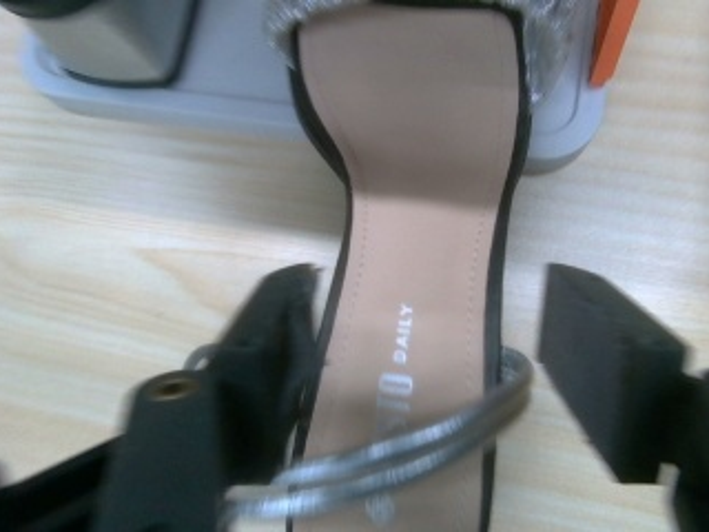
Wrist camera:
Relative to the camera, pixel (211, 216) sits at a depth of 20 centimetres.
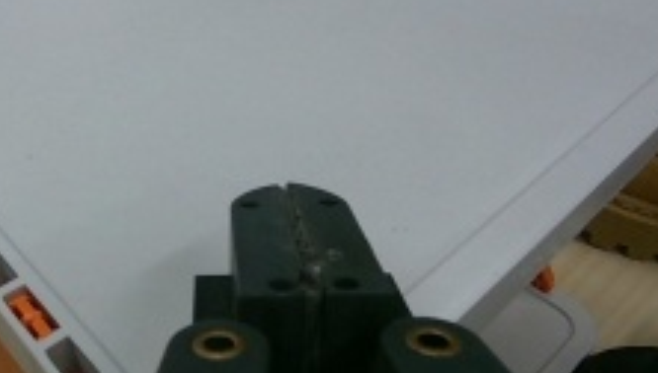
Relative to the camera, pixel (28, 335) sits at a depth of 10 centimetres.
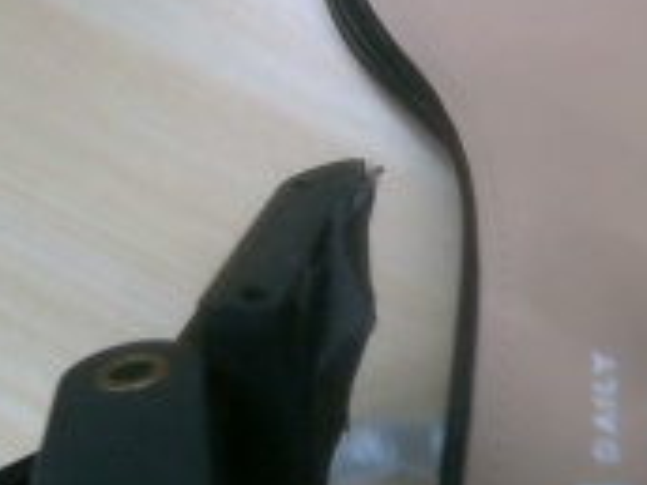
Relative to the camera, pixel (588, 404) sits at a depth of 12 centimetres.
